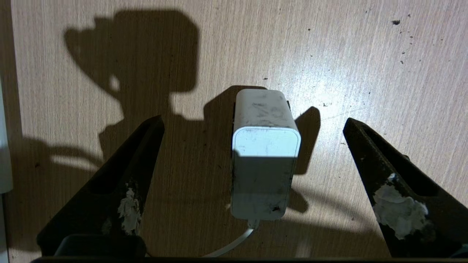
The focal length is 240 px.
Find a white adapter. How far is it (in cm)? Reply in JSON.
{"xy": [265, 135], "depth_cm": 9.5}
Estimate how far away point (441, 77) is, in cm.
14.4
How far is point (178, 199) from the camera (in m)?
0.167
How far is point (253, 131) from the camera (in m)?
0.095
